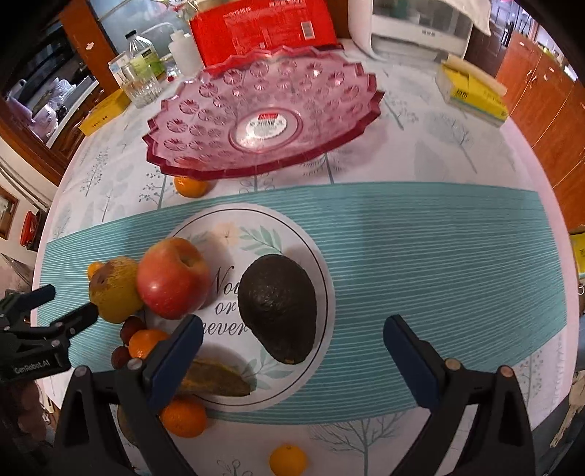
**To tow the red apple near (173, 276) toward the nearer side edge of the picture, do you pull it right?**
no

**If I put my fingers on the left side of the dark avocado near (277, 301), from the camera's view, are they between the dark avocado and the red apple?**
yes

